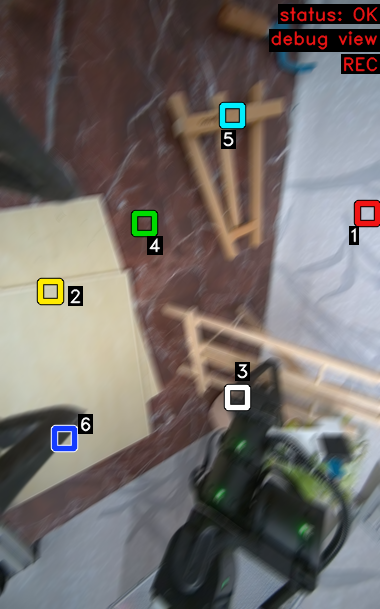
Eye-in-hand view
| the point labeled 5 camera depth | 32.8 cm |
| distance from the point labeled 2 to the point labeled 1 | 55.9 cm |
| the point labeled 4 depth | 37.3 cm |
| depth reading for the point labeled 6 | 8.0 cm |
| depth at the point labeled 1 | 41.8 cm |
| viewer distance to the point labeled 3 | 31.7 cm |
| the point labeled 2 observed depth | 33.0 cm |
